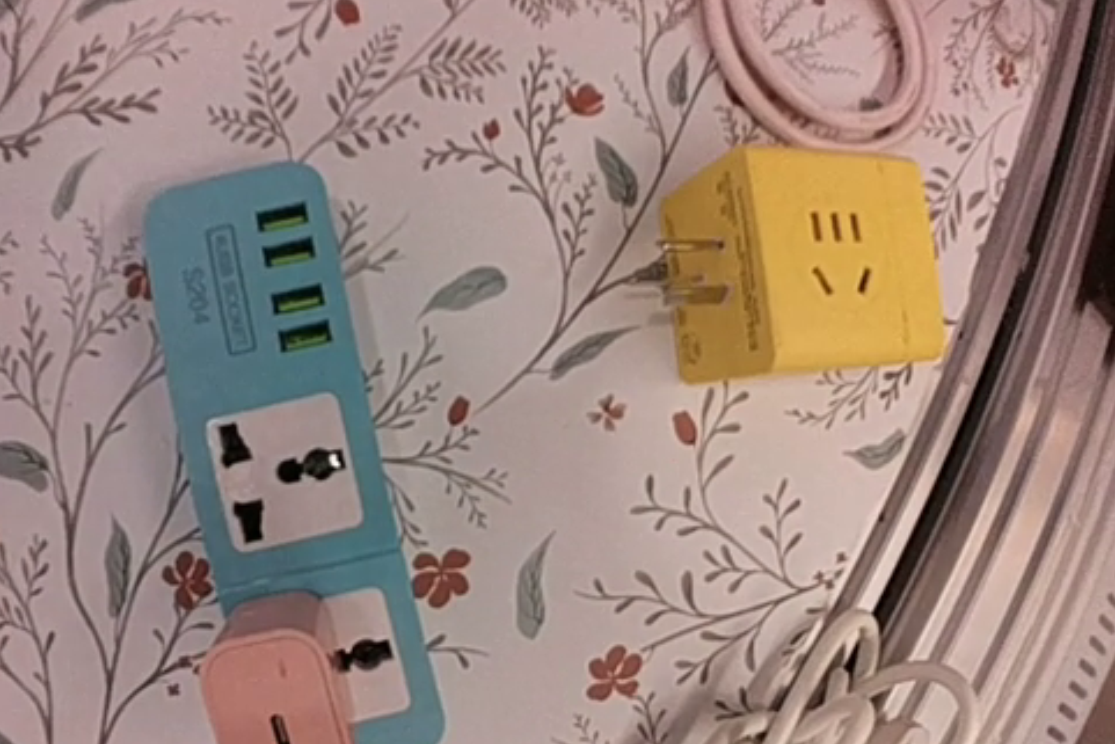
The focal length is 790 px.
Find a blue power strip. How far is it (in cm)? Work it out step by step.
Pixel: (281, 450)
Endpoints: (194, 495), (378, 455)
Span in pixels = √((378 - 194)² + (495 - 455)²) = 188 px
Actual span ≈ 4.7 cm
Depth = focal length × actual span / span in pixels = 790 × 4.7 / 188 = 19.8 cm
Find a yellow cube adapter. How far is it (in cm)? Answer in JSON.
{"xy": [800, 263], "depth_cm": 18.3}
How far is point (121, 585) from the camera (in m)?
0.208
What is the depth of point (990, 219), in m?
0.267
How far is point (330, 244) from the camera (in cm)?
18.7
